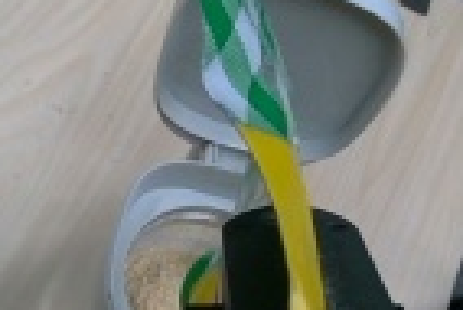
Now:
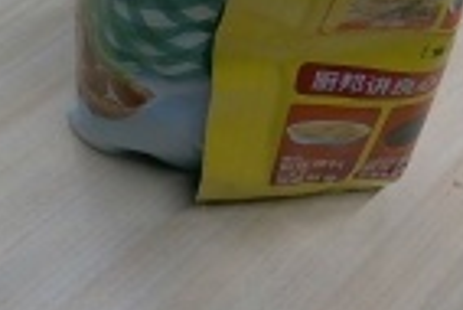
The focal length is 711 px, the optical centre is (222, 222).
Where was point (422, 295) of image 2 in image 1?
out of view
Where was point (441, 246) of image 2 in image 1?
out of view
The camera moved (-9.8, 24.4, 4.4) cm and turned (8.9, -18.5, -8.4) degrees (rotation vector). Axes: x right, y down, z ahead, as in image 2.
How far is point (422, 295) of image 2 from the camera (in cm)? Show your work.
In image 1: out of view, so can't triangulate
Depth ≈ 15.1 cm
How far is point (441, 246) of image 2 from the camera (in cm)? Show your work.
In image 1: out of view, so can't triangulate
Depth ≈ 15.8 cm
